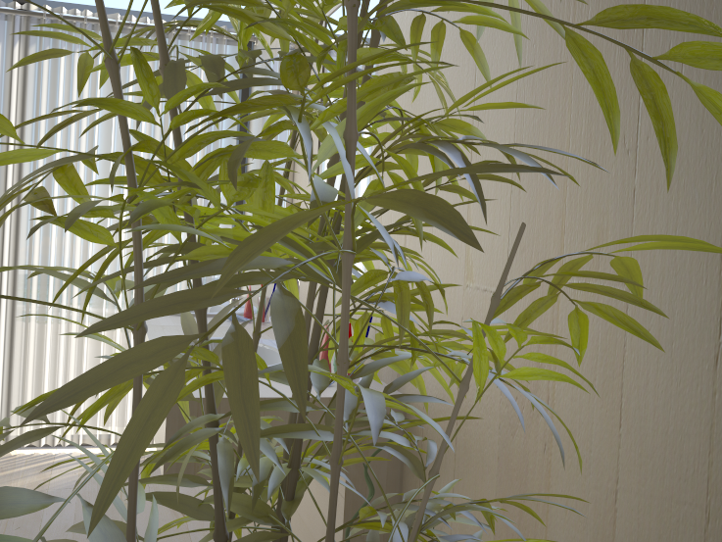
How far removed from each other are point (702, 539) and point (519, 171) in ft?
2.45

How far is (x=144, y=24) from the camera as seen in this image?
13.5 feet

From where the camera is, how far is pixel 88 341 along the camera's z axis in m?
4.20

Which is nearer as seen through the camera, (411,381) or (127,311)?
(127,311)

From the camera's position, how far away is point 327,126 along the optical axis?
1.94 feet

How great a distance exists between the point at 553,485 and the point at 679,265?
1.46 ft

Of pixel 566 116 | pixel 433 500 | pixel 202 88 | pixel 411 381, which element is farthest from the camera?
pixel 566 116

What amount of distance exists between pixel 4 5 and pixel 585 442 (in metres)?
3.69

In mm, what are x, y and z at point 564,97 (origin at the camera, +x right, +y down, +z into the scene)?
(315, -268, 1332)

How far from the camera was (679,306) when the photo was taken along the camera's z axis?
105 centimetres

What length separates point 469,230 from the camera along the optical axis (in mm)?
369

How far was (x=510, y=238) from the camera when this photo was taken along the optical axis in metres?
1.50

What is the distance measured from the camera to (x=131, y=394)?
4287 mm

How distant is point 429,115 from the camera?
190 cm

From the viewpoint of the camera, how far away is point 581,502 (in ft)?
4.12

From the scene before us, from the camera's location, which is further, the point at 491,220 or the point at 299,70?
the point at 491,220

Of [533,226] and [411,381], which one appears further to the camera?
[533,226]

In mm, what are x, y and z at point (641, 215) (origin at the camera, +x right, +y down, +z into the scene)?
(366, -73, 1132)

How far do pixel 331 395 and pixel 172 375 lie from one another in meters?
1.51

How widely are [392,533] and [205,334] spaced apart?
7.9 inches

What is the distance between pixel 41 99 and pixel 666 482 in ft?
11.9

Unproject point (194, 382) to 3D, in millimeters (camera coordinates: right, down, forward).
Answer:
(-140, 93, 731)

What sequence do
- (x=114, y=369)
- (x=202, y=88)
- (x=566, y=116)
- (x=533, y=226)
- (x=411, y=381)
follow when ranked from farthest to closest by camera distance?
(x=533, y=226)
(x=566, y=116)
(x=411, y=381)
(x=202, y=88)
(x=114, y=369)
